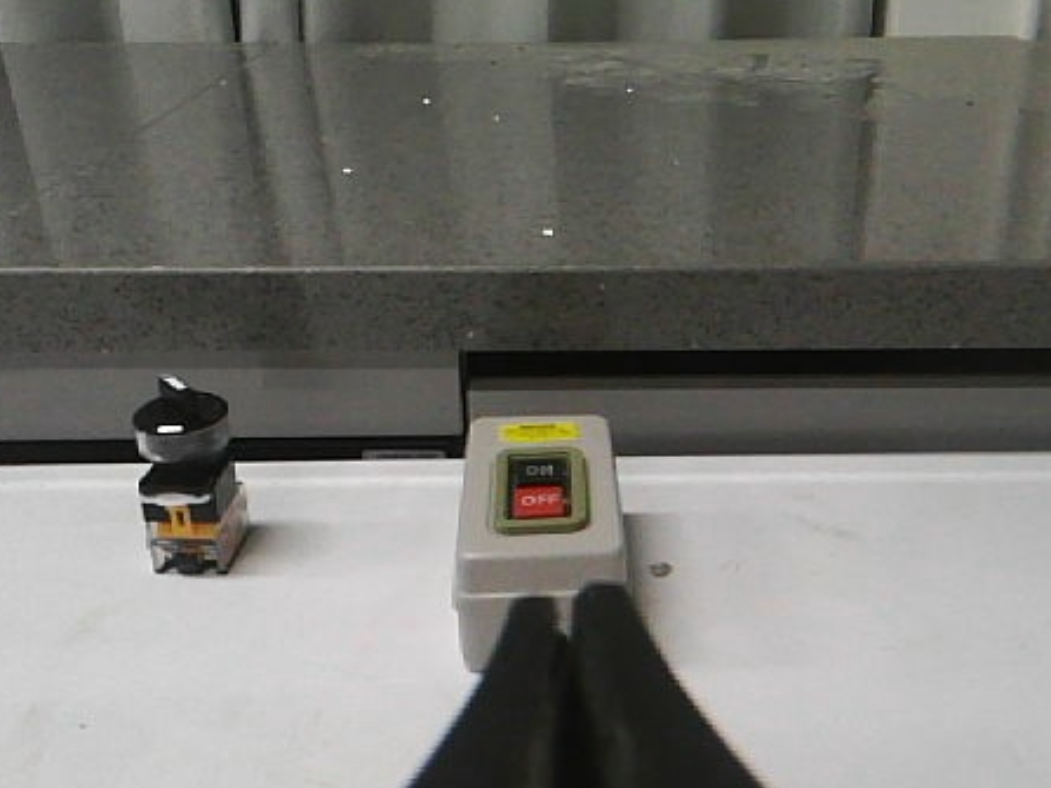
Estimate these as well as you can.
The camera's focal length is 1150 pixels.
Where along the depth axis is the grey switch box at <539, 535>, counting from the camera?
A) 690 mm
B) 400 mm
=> B)
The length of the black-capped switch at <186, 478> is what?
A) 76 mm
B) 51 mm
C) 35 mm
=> A)
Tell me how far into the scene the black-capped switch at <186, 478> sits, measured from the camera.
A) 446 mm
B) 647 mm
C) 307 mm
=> A)
